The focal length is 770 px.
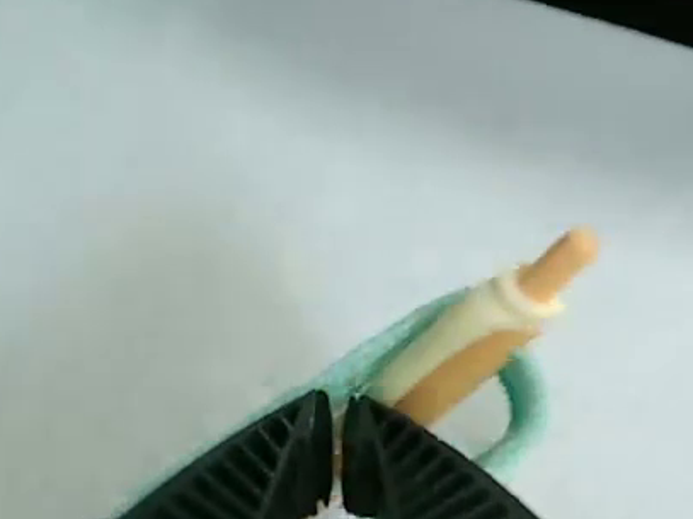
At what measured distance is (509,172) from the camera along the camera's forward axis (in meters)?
0.360

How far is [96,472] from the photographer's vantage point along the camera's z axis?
32.1 cm

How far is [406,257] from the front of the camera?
13.72 inches

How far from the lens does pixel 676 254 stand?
13.47 inches

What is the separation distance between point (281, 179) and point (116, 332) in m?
0.103

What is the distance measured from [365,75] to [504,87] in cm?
6.8

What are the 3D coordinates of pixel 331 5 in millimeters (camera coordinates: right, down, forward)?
(-7, -128, 397)

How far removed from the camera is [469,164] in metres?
0.363

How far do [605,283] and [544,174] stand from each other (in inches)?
2.32

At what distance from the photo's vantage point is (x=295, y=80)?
1.263 feet

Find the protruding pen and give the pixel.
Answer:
(484, 344)

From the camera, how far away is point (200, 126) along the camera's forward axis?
380mm

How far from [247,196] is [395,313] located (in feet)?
0.297

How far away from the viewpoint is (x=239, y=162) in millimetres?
372

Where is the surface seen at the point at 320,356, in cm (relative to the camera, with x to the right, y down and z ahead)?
(-1.1, 4.2, 33.4)
